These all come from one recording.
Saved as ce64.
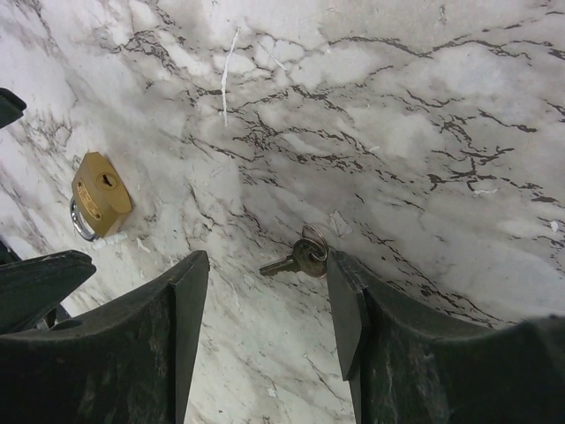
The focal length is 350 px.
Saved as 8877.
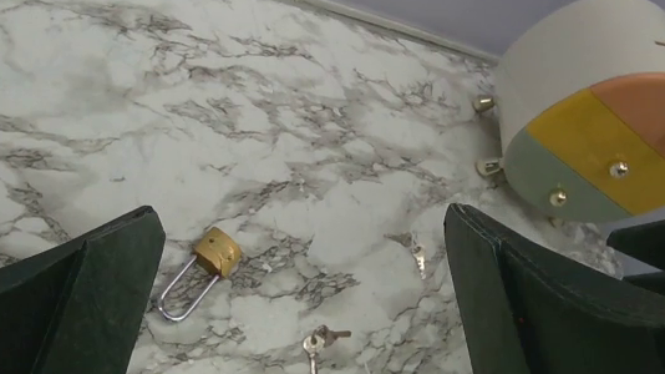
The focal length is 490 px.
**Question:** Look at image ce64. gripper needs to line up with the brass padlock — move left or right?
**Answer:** left

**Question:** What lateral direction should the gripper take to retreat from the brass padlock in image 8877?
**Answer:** right

